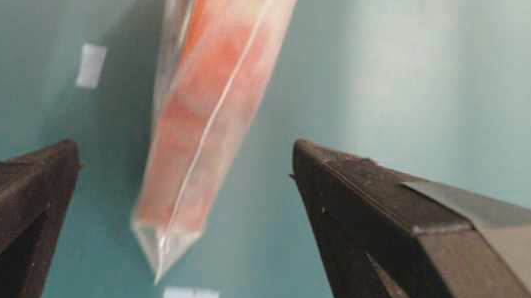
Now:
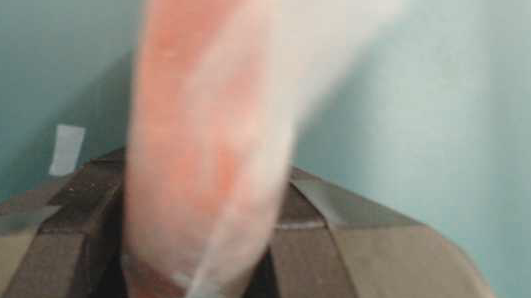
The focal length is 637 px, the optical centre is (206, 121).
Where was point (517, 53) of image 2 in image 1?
[484, 13]
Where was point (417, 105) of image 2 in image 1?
[395, 51]
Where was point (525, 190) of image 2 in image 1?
[481, 127]
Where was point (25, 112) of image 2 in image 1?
[64, 35]
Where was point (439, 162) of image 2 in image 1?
[410, 99]
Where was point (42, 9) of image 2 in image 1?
out of view
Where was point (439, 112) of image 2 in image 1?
[414, 58]
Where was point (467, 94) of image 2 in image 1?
[438, 45]
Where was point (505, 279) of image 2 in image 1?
hidden
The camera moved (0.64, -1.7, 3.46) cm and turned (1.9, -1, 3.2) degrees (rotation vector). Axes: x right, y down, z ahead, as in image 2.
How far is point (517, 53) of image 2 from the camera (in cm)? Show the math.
Same point in image 1: (484, 13)
Lens distortion: small
Corrected for the turn = (484, 13) rotated by (-1.9, 1, -3.2) degrees = (490, 18)
Disparity in y = 18 − 53 = -35 px
Pixels from centre = 18 − 121 = -103 px
Depth = (focal length × move down − pixels from centre × move ahead) ÷ disparity = (637 × (-1.7) − (-103) × 3.46) ÷ (-35) = (-1082.9 − (-356.38)) ÷ (-35) = -726.52 ÷ (-35) = 20.8 cm
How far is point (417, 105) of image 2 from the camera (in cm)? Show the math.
Same point in image 1: (395, 51)
Lens distortion: small
Corrected for the turn = (395, 51) rotated by (-1.9, 1, -3.2) degrees = (403, 61)
Disparity in y = 61 − 105 = -44 px
Pixels from centre = 61 − 121 = -60 px
Depth = (focal length × move down − pixels from centre × move ahead) ÷ disparity = (637 × (-1.7) − (-60) × 3.46) ÷ (-44) = (-1082.9 − (-207.6)) ÷ (-44) = -875.3 ÷ (-44) = 19.9 cm
